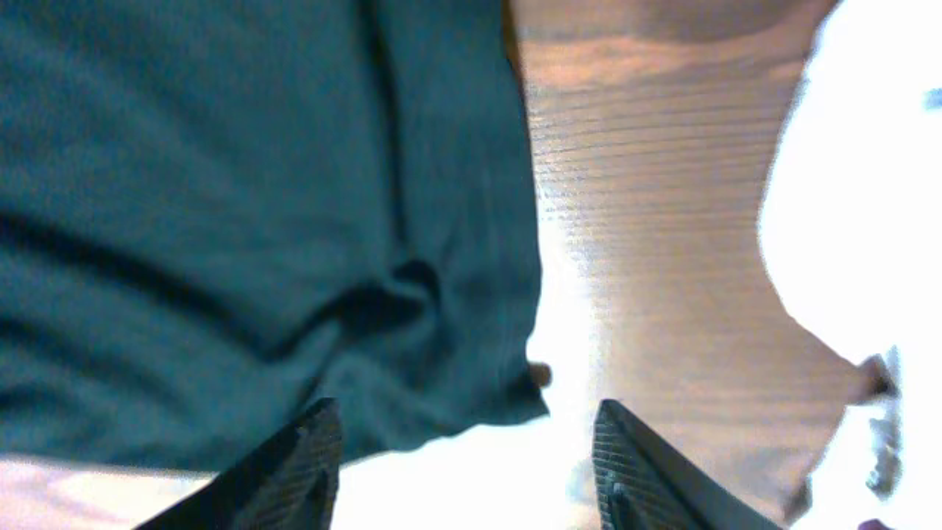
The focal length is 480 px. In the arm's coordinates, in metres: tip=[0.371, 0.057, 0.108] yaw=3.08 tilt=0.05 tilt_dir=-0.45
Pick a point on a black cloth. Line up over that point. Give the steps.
Black cloth: at (270, 256)
Spot straight below the gripper: (481, 235)
Error right in the image ≈ -0.095 m
Error up in the image ≈ -0.013 m
Image right, in the arm's axes = (cos(yaw), sin(yaw)) = (cos(3.08), sin(3.08)) = (-0.998, 0.062)
Image up, in the arm's axes = (-sin(yaw), cos(yaw)) = (-0.062, -0.998)
Move = error right × image right + error up × image up = -0.095 × (-0.998, 0.062) + (-0.013) × (-0.062, -0.998) = (0.096, 0.007) m
Target = tip + move = (0.371, 0.057) + (0.096, 0.007) = (0.467, 0.064) m
Distance to move = √(0.096² + 0.007²) = 0.096 m
Lined up before the move (within 0.02 m)? 0.096 ≥ 0.02, so no
